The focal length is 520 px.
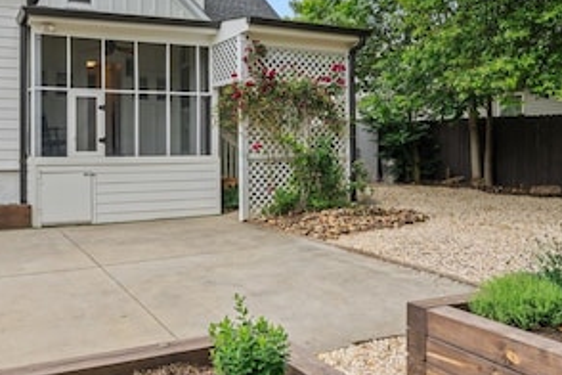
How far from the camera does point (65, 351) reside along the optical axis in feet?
10.1

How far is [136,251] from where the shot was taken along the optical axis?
5928 millimetres

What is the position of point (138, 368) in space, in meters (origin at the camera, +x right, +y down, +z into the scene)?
(-0.60, 0.74, 2.14)

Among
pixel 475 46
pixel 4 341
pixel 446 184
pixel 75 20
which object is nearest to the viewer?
pixel 4 341

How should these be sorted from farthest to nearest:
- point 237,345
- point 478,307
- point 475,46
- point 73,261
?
point 475,46
point 73,261
point 478,307
point 237,345

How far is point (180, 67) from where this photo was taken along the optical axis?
8.88 m

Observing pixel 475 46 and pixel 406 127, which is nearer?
pixel 475 46

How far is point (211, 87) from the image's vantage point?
8894 mm

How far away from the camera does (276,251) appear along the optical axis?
608 centimetres

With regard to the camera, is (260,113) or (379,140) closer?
(260,113)

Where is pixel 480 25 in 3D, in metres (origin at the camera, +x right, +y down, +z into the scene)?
(3.18, -2.68, 8.90)

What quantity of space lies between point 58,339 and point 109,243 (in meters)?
3.20

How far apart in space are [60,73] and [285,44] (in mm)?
3788

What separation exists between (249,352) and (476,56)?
830 cm

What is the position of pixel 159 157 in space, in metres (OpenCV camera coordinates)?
(-2.06, -0.50, 8.46)

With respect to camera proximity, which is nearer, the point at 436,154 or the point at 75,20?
the point at 75,20

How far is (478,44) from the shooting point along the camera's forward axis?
29.5 feet

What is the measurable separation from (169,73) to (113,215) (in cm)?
260

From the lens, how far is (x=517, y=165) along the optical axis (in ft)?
41.3

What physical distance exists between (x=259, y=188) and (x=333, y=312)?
15.3ft

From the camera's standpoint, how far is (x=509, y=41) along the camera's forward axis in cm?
853

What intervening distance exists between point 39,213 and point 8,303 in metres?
3.96

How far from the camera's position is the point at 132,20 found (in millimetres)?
7844
